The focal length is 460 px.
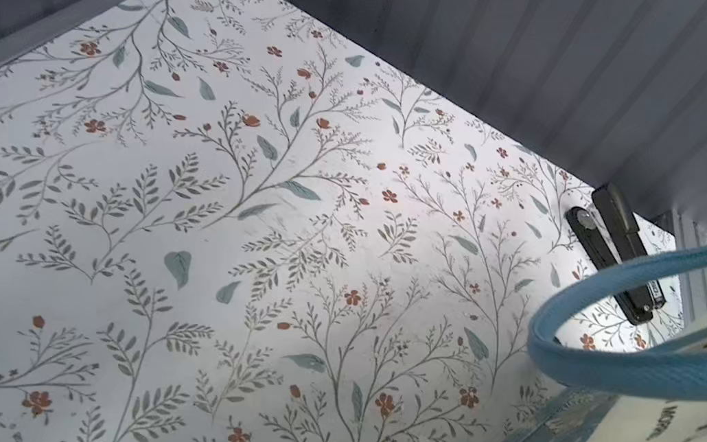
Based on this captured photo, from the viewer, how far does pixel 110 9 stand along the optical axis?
0.526 m

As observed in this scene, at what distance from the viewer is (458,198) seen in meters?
0.513

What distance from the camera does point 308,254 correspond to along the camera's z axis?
41.1cm

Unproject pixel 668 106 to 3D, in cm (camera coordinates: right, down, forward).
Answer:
(41.4, -14.1, 57.3)

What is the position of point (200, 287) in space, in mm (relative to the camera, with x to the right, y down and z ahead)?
(-111, 50, 365)

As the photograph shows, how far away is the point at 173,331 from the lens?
33.8cm

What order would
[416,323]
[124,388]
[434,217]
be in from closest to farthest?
[124,388] → [416,323] → [434,217]

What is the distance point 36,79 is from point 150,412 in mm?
289

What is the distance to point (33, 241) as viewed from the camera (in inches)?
13.97

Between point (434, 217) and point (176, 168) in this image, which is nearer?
point (176, 168)

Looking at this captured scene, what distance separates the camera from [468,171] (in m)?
0.547

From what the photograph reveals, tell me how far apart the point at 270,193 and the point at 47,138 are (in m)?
0.166

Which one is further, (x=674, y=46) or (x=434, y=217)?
(x=674, y=46)

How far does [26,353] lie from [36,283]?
0.047 meters

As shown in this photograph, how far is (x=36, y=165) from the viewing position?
393 millimetres

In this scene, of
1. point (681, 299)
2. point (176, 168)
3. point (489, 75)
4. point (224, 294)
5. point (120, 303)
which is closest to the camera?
point (120, 303)

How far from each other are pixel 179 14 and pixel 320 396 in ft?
1.372

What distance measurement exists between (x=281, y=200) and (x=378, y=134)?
0.508 ft

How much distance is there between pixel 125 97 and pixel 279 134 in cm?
13.0

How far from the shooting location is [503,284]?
0.455 metres

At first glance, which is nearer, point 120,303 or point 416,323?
point 120,303

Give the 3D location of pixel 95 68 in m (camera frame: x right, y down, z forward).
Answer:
(-0.221, -0.120, 0.471)

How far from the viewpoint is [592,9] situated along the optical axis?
0.556 metres
